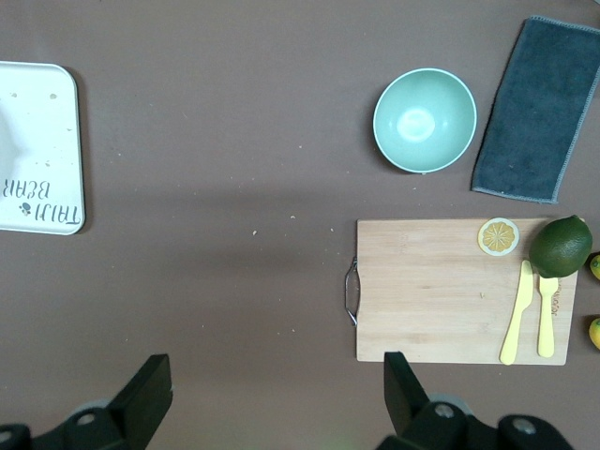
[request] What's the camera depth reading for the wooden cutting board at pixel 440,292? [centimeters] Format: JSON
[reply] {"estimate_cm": 56.1}
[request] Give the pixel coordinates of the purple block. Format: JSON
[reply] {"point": null}
